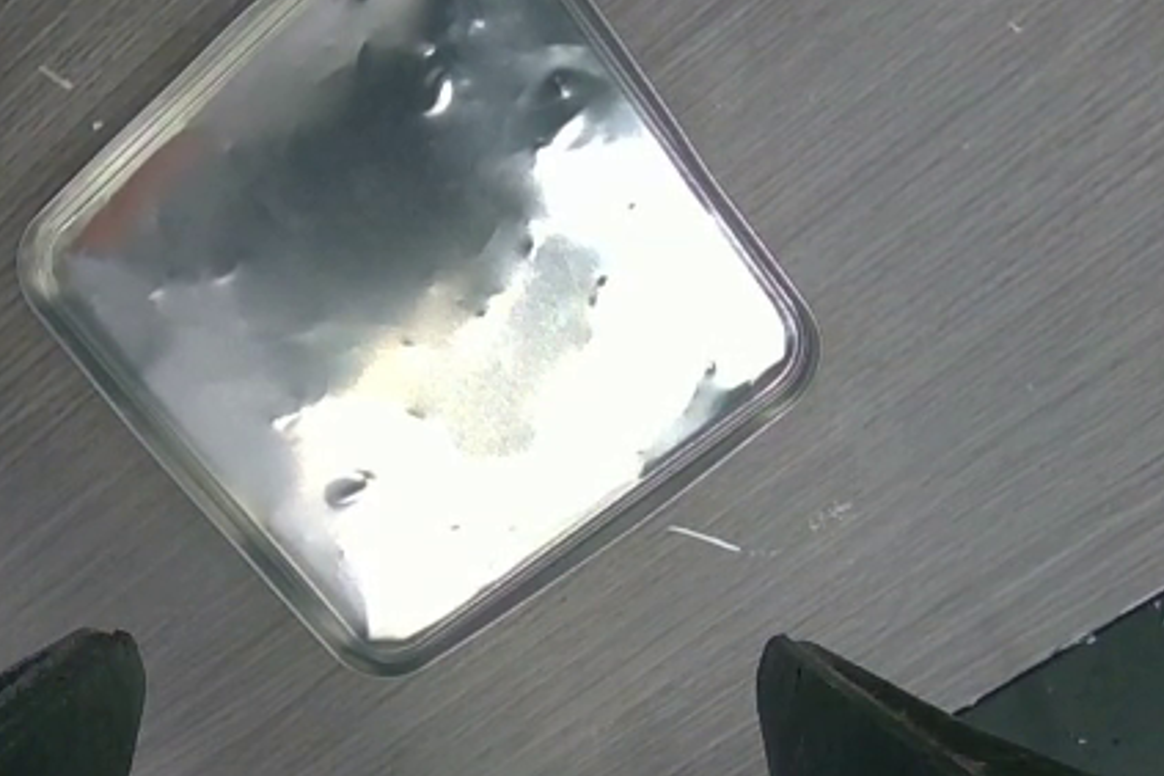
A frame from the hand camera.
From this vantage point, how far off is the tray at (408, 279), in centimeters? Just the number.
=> 32.8
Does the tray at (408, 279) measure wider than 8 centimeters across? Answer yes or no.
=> yes
